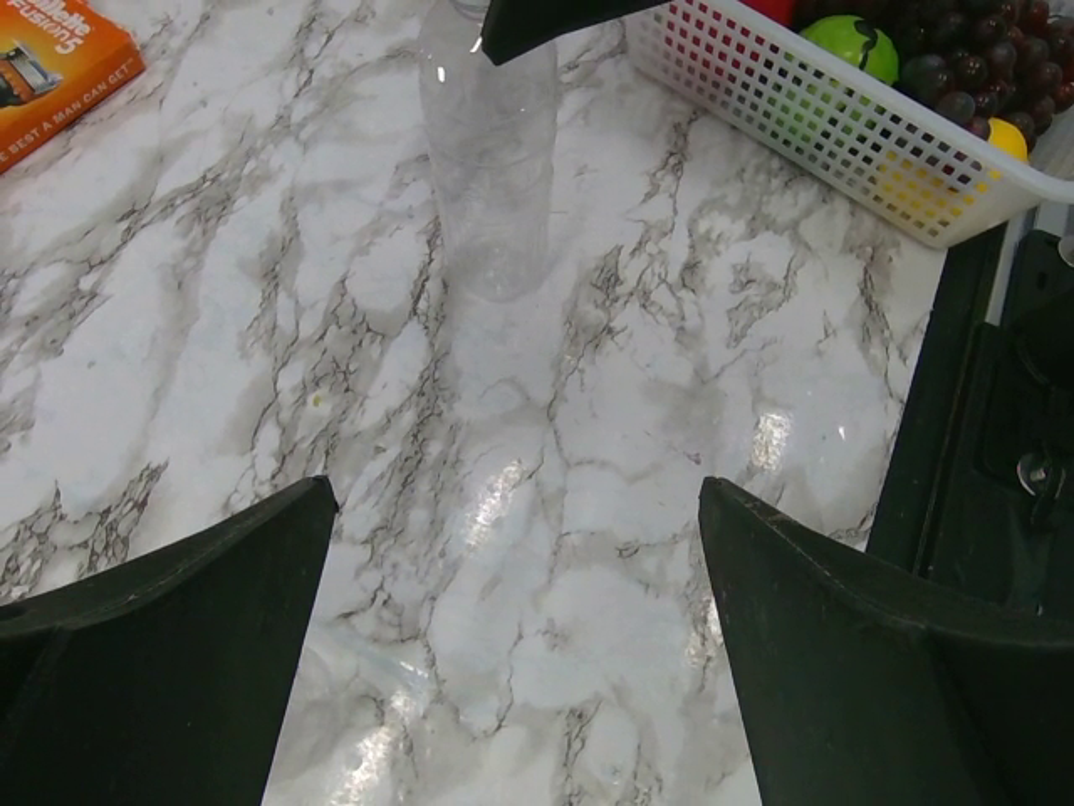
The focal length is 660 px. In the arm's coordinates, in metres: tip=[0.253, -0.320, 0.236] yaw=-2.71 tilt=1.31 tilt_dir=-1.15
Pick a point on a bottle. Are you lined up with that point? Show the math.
Bottle: pixel (490, 116)
Going straight down, the gripper lands at: (509, 622)
Error right in the image ≈ -0.013 m
Error up in the image ≈ 0.192 m
Image right, in the arm's axes = (cos(yaw), sin(yaw)) = (cos(-2.71), sin(-2.71)) = (-0.908, -0.418)
Image up, in the arm's axes = (-sin(yaw), cos(yaw)) = (0.418, -0.908)
Move = error right × image right + error up × image up = -0.013 × (-0.908, -0.418) + 0.192 × (0.418, -0.908) = (0.092, -0.169) m
Target = tip + move = (0.253, -0.320) + (0.092, -0.169) = (0.345, -0.489) m
Distance to move = √(0.092² + (-0.169)²) = 0.192 m
Lined up (within 0.02 m)? 0.192 ≥ 0.02, so no
